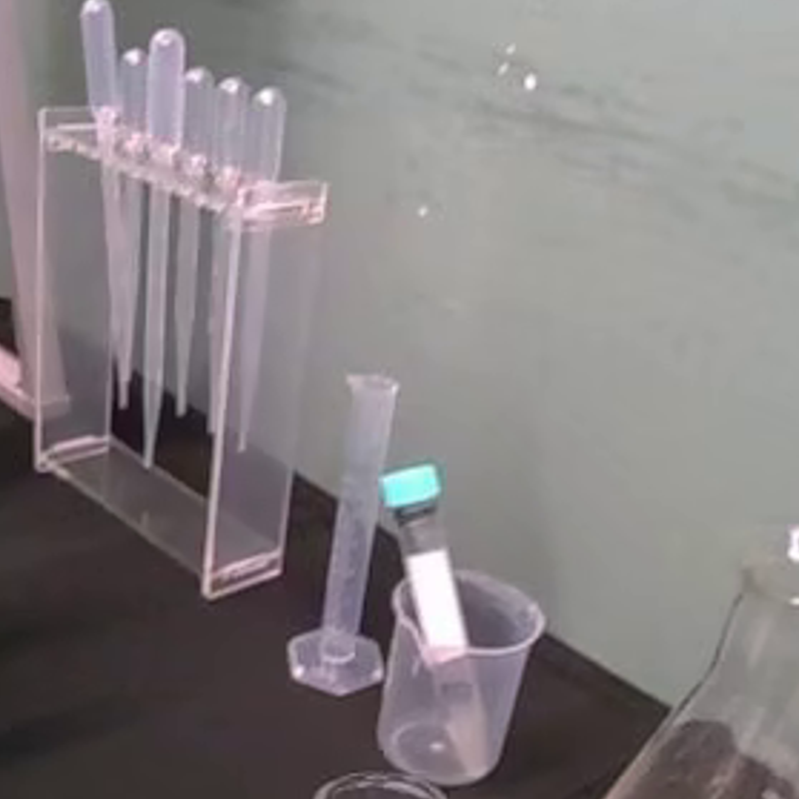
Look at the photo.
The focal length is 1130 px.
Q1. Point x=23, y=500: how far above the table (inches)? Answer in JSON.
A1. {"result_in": 0.0}

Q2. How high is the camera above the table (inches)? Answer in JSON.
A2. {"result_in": 11.5}

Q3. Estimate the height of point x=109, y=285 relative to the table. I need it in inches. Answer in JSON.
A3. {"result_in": 4.0}

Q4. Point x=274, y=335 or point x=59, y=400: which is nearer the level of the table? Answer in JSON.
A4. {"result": "point x=59, y=400"}

